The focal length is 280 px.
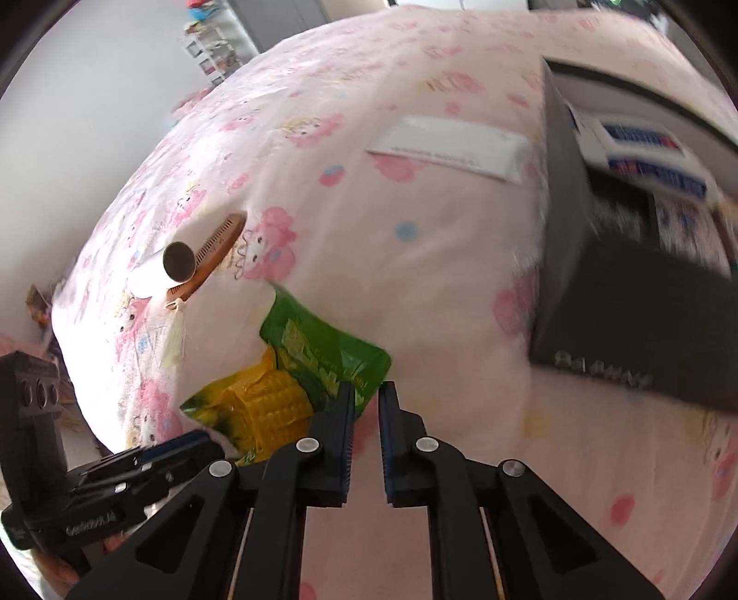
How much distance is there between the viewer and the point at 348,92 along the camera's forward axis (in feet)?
1.10

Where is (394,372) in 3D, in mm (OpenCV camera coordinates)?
(16, 31, 157)

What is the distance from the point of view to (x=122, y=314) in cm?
25.9

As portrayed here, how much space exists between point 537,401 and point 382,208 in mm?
173

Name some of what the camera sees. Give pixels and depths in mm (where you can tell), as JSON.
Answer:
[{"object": "black open box", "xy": [613, 259]}, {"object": "flat white packet", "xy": [451, 146], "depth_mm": 224}]

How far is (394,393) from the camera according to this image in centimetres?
10.8

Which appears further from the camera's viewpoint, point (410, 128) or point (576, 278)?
point (410, 128)

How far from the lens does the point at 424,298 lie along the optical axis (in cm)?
17.1

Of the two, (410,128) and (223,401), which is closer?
(223,401)

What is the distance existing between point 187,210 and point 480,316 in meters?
0.36

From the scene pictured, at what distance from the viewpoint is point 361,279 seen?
188 mm

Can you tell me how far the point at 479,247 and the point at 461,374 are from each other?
0.280ft

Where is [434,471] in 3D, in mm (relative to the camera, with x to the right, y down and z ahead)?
(19, 42, 67)

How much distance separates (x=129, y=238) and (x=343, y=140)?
386mm

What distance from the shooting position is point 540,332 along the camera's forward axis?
12.0cm

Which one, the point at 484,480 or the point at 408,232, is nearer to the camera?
the point at 484,480

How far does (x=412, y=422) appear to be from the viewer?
91 mm

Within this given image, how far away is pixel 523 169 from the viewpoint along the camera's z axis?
19.2cm
